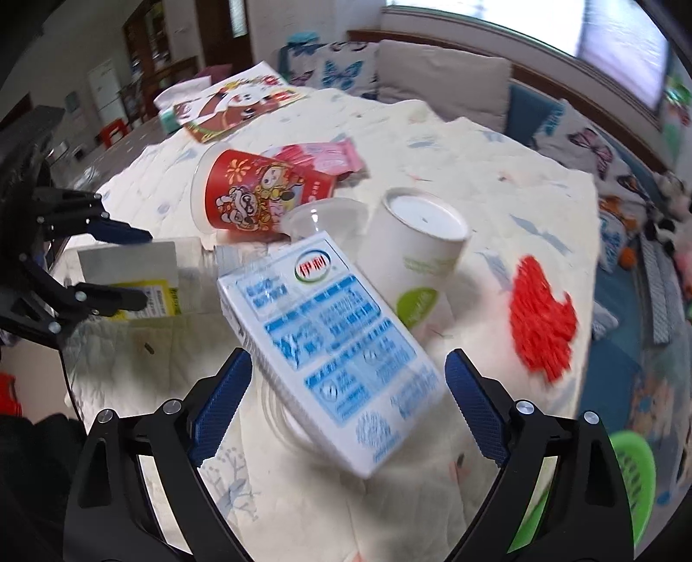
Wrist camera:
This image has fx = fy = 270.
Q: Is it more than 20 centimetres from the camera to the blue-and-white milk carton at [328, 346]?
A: no
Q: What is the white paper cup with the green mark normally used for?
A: Holding drinks.
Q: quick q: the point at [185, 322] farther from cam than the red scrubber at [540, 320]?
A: yes
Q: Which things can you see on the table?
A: I can see a blue-and-white carton, a red patterned cup, a white cup with a green mark, a clear plastic container, a pink packet, a fuzzy red item and some colourful printed packaging.
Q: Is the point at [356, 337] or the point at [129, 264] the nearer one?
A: the point at [356, 337]
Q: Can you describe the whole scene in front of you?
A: I'm looking at a table covered with a pale patterned cloth, with cups, a clear plastic container and packaging on it, and a blue-and-white carton between my gripper's jaws. Another dark gripper is at the left. Behind the table there is a blue seat with cushions beneath a bright window.
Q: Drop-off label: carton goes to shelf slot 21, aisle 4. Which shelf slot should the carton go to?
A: Slot 21.
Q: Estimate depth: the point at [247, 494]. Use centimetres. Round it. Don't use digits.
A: twelve centimetres
